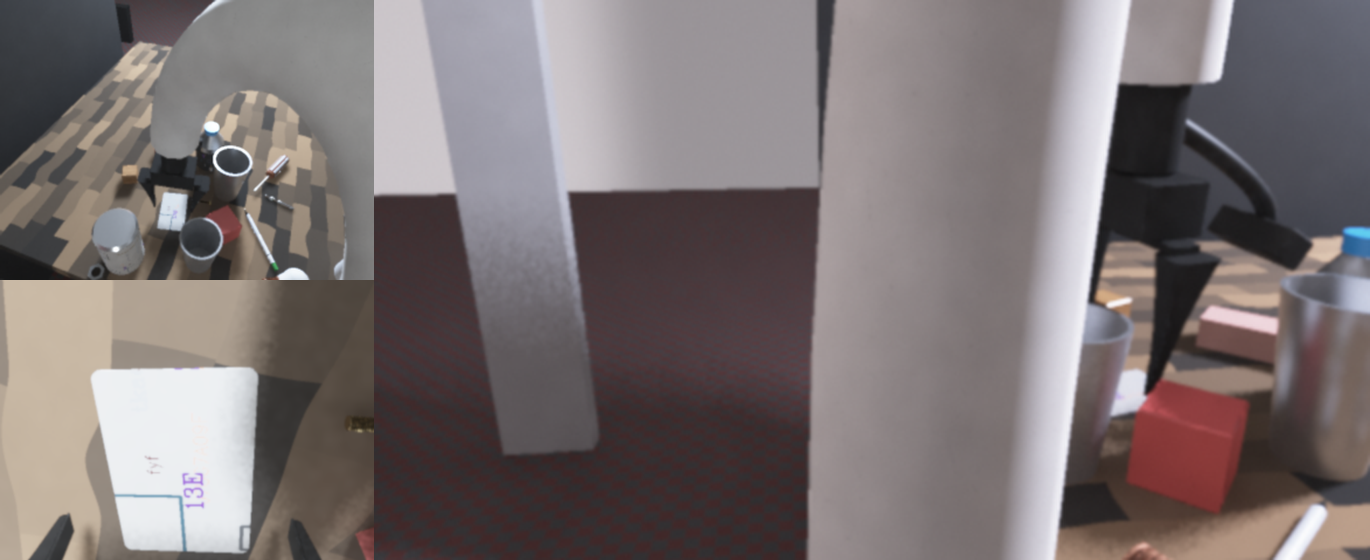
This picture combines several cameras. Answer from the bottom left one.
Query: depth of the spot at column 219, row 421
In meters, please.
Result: 0.12 meters
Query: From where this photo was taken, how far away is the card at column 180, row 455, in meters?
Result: 0.13 meters
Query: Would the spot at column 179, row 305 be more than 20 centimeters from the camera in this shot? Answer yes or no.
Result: No
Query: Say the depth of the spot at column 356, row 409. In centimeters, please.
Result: 12 centimeters
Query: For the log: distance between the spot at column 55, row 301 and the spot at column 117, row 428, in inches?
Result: 2 inches
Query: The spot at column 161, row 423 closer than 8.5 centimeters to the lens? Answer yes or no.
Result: No
